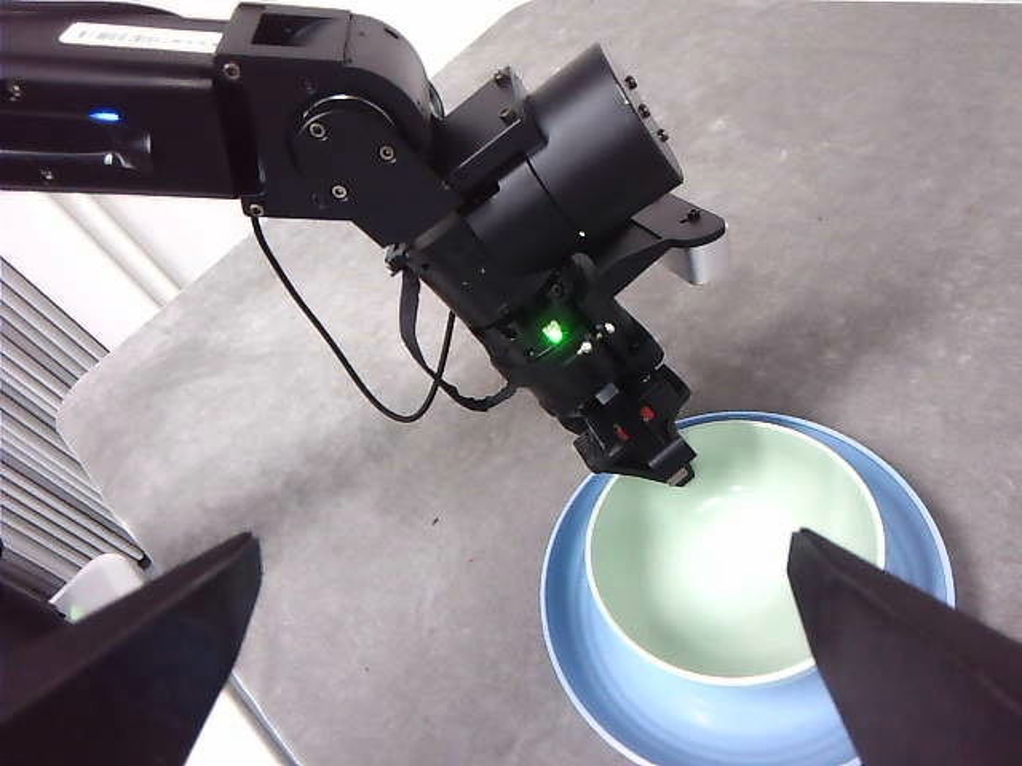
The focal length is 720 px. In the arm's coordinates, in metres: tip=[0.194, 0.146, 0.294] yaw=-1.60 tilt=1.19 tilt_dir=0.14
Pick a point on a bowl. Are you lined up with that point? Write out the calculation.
Bowl: at (727, 560)
Where the gripper would land, going straight down: below the picture
Gap right in the picture ~ 0.015 m
Gap up in the picture ~ 0.140 m
Picture right, in the arm's axes = (cos(yaw), sin(yaw)) = (cos(-1.60), sin(-1.60)) = (-0.029, -1.000)
Picture up, in the arm's axes = (-sin(yaw), cos(yaw)) = (1.000, -0.029)
Move = gap right * picture right + gap up * picture up = 0.015 * (-0.029, -1.000) + 0.140 * (1.000, -0.029) = (0.140, -0.019) m
Target = tip + move = (0.194, 0.146) + (0.140, -0.019) = (0.334, 0.127) m
Length of the move = sqrt(0.140**2 + (-0.019)**2) = 0.141 m
Lined up (within 0.02 m)? 0.141 >= 0.02, so no
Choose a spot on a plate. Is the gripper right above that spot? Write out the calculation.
Plate: at (583, 694)
Where the gripper would land, going straight down: below the picture
Gap right in the picture ~ -0.066 m
Gap up in the picture ~ 0.076 m
Picture right, in the arm's axes = (cos(yaw), sin(yaw)) = (cos(-1.60), sin(-1.60)) = (-0.029, -1.000)
Picture up, in the arm's axes = (-sin(yaw), cos(yaw)) = (1.000, -0.029)
Move = gap right * picture right + gap up * picture up = -0.066 * (-0.029, -1.000) + 0.076 * (1.000, -0.029) = (0.078, 0.064) m
Target = tip + move = (0.194, 0.146) + (0.078, 0.064) = (0.272, 0.210) m
Length of the move = sqrt(0.078**2 + 0.064**2) = 0.101 m
Lined up (within 0.02 m)? 0.101 >= 0.02, so no
